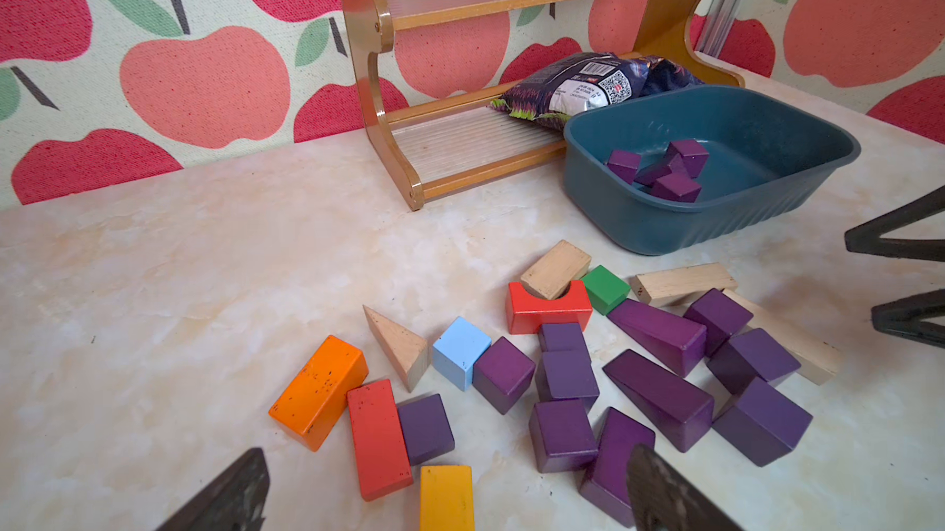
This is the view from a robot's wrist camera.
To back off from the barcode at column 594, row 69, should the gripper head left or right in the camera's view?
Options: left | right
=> left
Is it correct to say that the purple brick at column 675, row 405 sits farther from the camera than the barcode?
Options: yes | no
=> no
